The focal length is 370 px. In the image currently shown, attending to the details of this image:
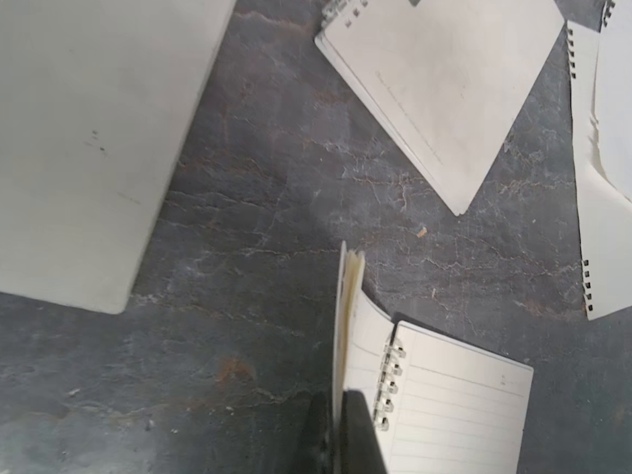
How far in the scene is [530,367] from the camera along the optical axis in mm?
292

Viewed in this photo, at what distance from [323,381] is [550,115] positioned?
0.929 ft

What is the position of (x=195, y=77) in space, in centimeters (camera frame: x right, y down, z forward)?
(-5.6, -7.1, 17.1)

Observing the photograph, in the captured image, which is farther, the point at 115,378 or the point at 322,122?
the point at 322,122

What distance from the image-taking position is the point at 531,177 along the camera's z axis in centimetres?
29.4

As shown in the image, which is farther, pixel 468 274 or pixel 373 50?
pixel 468 274

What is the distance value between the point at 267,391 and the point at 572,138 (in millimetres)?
328

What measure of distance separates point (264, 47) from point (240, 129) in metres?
0.05

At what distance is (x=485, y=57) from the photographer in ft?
0.85

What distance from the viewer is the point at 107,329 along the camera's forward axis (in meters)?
0.17

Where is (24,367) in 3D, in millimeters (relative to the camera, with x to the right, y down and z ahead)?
(-116, 48, 156)

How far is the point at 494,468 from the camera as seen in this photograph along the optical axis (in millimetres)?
274

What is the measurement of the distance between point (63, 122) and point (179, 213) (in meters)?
0.06

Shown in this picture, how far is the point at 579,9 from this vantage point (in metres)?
0.33

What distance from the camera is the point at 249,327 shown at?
0.638ft

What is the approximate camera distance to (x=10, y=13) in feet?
0.46

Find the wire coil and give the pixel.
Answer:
(389, 380)

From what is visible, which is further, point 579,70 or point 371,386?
point 579,70
